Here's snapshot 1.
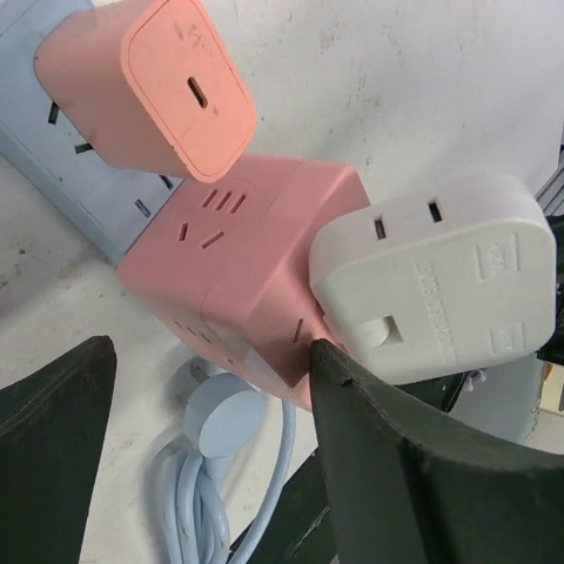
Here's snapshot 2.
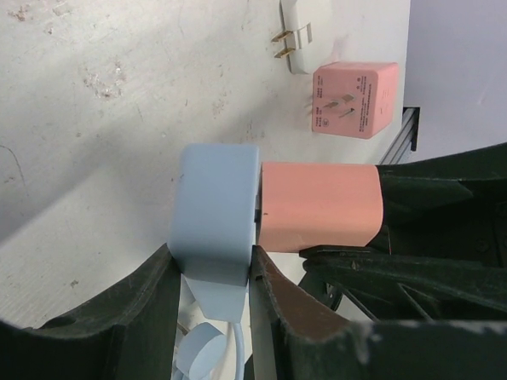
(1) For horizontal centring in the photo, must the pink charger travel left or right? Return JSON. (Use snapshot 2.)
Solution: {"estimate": "left"}
